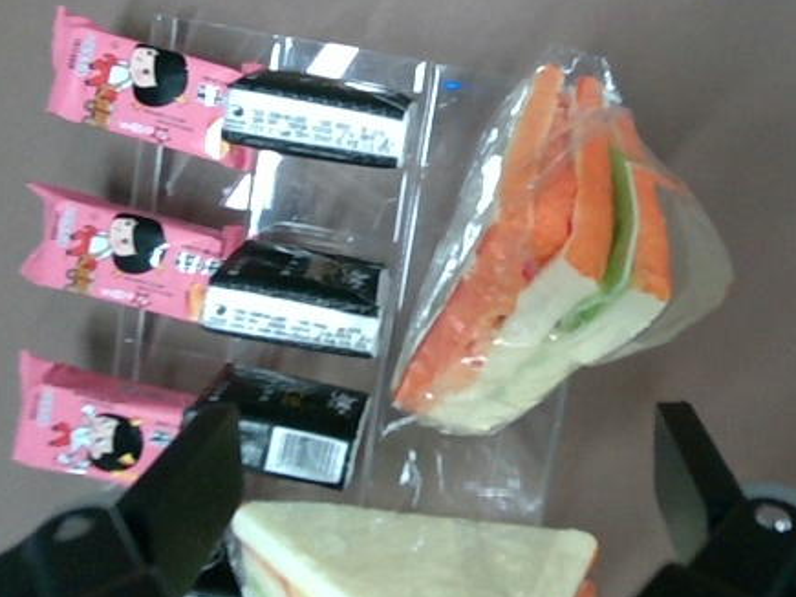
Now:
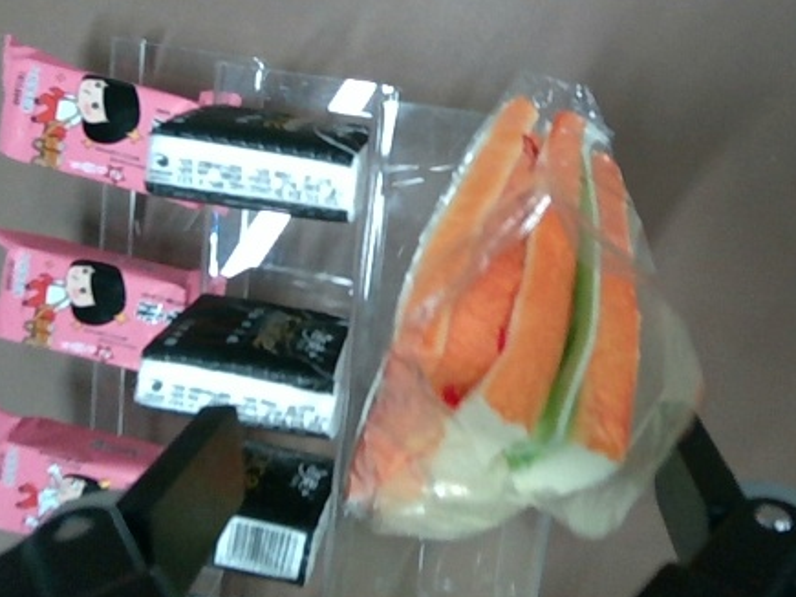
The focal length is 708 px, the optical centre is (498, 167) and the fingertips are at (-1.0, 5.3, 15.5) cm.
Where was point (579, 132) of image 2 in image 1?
[599, 93]
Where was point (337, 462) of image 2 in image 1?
[379, 377]
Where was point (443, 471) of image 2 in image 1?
[512, 339]
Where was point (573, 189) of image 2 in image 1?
[602, 131]
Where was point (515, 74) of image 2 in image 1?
[539, 49]
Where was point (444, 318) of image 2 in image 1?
[530, 207]
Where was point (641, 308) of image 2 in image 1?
[665, 214]
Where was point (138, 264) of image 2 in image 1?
[172, 220]
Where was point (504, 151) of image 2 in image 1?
[545, 102]
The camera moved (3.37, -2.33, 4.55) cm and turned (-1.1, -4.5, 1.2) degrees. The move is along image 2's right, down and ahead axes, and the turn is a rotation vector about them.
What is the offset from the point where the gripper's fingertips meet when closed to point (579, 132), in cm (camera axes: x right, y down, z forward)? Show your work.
Same point in image 1: (599, 93)
Lens distortion: small
Corrected for the turn = (599, 93) rotated by (1.1, 4.5, -1.2) degrees = (655, 75)
Shift in x = 655 - 579 = 76 px
Pixels from centre = 655 - 498 = 157 px
Depth = (focal length * move right - pixels from centre * move ahead) / shift = (708 * 3.37 - 157 * 4.55) / 76 = (2385.96 - 714.35) / 76 = 1671.61 / 76 = 22.0 cm
Right of the camera = (x - centre x) * depth / focal length = (579 - 498) * 22.0 / 708 = 2.5 cm
Down from the camera = (y - centre y) * depth / focal length = (132 - 167) * 22.0 / 708 = -1.1 cm
From the fingertips = (right, down, depth) - fingertips = (2.5, -1.1, 22.0) - (-1.0, 5.3, 15.5) = (3.5, -6.4, 6.5) cm
Would the fingertips close on that exact spot? no
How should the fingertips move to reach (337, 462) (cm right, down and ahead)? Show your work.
Same point in image 1: (379, 377)
Lens distortion: small
Corrected for the turn = (379, 377) rotated by (1.1, 4.5, -1.2) degrees = (440, 362)
Shift in x = 440 - 337 = 103 px
Pixels from centre = 440 - 498 = -58 px
Depth = (focal length * move right - pixels from centre * move ahead) / shift = (708 * 3.37 - (-58) * 4.55) / 103 = (2385.96 - (-263.9)) / 103 = 2649.86 / 103 = 25.7 cm
Right of the camera = (x - centre x) * depth / focal length = (337 - 498) * 25.7 / 708 = -5.8 cm
Down from the camera = (y - centre y) * depth / focal length = (462 - 167) * 25.7 / 708 = 10.7 cm
From the fingertips = (right, down, depth) - fingertips = (-5.8, 10.7, 25.7) - (-1.0, 5.3, 15.5) = (-4.8, 5.4, 10.2) cm
Would the fingertips close on that exact spot? no
